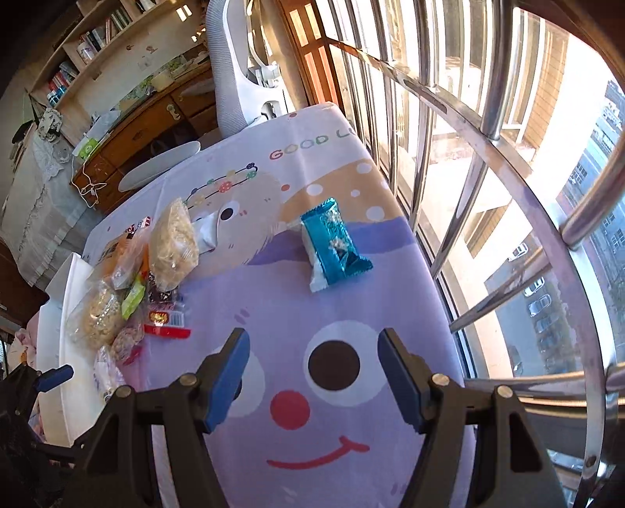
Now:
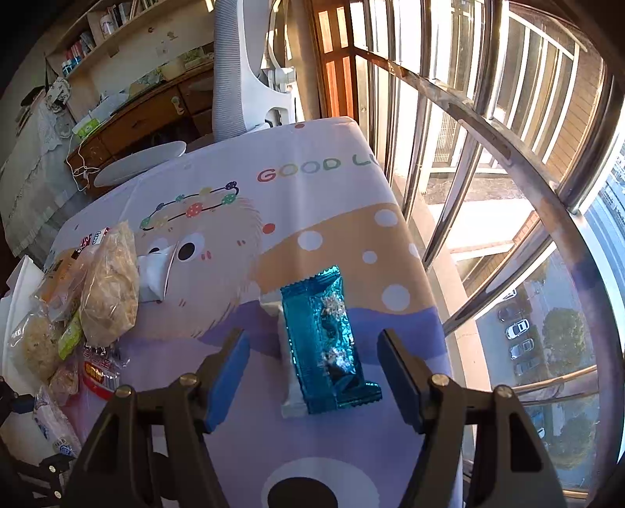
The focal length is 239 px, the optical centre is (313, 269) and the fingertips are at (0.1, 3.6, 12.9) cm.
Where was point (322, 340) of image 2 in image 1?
[330, 234]
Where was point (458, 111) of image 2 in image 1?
[410, 85]
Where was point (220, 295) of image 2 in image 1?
[258, 234]
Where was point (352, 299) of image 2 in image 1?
[347, 218]
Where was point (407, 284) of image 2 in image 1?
[381, 205]
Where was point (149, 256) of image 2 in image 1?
[198, 222]
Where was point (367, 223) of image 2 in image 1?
[351, 173]
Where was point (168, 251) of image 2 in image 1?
[213, 215]
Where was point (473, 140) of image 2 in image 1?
[424, 105]
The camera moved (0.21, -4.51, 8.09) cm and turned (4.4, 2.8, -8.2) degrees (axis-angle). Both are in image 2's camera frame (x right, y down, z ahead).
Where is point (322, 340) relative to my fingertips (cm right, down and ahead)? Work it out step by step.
Match in image 1: (330, 234)
Lens distortion: small
Corrected for the turn = (330, 234) rotated by (-4.4, -2.8, 8.2) degrees = (322, 255)
Parallax in y = 255 - 340 = -85 px
Pixels from centre = 255 - 269 = -14 px
Depth = (focal length * move down - pixels from centre * move ahead) / parallax = (239 * (-4.51) - (-14) * 8.09) / (-85) = (-1077.89 - (-113.26)) / (-85) = -964.63 / (-85) = 11.3 cm
Right of the camera = (x - centre x) * depth / focal length = (322 - 313) * 11.3 / 239 = 0.4 cm
Down from the camera = (y - centre y) * depth / focal length = (340 - 269) * 11.3 / 239 = 3.4 cm
From the fingertips = (right, down, depth) - fingertips = (0.4, 3.4, 11.3) - (0.1, 3.6, 12.9) = (0.3, -0.2, -1.6) cm
Would the fingertips close on that exact spot? yes
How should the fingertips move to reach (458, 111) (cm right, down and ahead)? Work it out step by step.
Match in image 1: (410, 85)
Lens distortion: large, but it mostly cancels out here
Corrected for the turn = (410, 85) rotated by (-4.4, -2.8, 8.2) degrees = (414, 129)
Parallax in x = 414 - 458 = -44 px
Pixels from centre = 414 - 313 = 101 px
Depth = (focal length * move right - pixels from centre * move ahead) / parallax = (239 * 0.21 - 101 * 8.09) / (-44) = (50.19 - 817.09) / (-44) = -766.9 / (-44) = 17.4 cm
Right of the camera ~ 15.1 cm
Down from the camera ~ -16.4 cm
From the fingertips = (right, down, depth) - fingertips = (15.1, -16.4, 17.4) - (0.1, 3.6, 12.9) = (15.0, -20.0, 4.5) cm
Would the fingertips close on that exact spot? no
